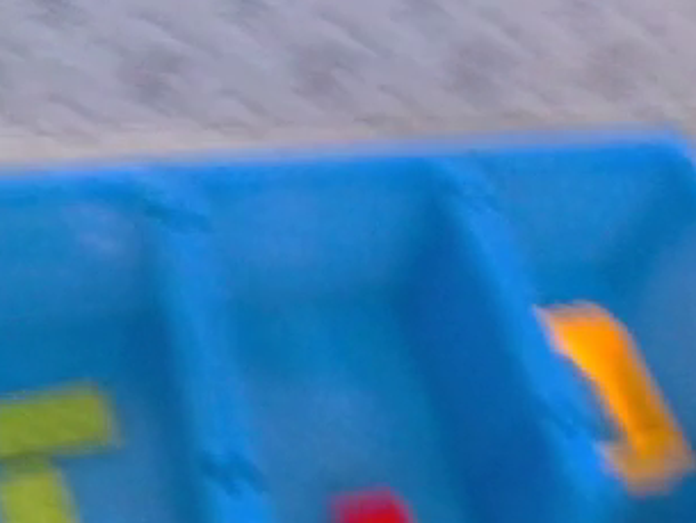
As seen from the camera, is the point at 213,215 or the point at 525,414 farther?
the point at 213,215

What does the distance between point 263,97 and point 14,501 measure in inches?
13.05

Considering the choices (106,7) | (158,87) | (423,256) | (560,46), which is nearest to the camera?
(423,256)

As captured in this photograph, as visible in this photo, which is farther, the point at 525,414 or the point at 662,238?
the point at 662,238

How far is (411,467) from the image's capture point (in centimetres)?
48.9

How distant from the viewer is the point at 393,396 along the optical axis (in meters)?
0.515

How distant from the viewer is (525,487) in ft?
1.368

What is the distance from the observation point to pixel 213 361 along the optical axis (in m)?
0.381

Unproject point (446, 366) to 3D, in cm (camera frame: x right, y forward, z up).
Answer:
(5.4, 49.7, -5.9)

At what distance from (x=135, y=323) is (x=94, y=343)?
2.6 centimetres

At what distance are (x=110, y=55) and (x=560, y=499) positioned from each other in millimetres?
388

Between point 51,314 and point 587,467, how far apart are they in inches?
11.71

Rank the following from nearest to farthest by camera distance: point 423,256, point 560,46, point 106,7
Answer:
1. point 423,256
2. point 106,7
3. point 560,46

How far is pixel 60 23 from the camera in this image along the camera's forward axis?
549 millimetres

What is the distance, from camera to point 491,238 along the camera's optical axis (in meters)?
0.457

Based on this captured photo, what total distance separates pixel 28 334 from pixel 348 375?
182 mm

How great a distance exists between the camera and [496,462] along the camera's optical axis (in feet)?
1.459

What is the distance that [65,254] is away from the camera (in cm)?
46.3

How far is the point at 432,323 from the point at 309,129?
21.7cm

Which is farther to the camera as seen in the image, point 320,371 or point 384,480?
point 320,371

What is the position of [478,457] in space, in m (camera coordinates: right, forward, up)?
(0.068, 0.465, -0.103)

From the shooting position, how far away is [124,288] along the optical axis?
0.496 metres

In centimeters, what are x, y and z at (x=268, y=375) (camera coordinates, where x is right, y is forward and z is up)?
(-4.6, 50.7, -6.6)
